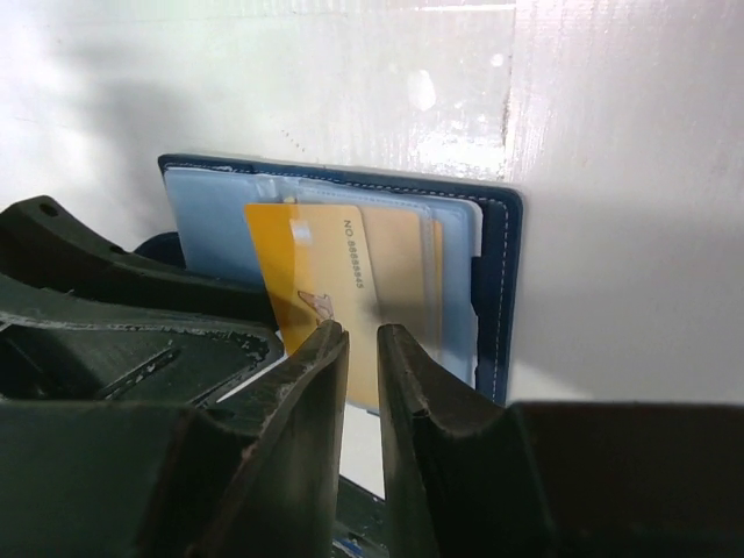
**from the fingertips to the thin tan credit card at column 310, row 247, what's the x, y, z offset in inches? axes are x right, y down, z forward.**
-0.7, -1.1, 0.6

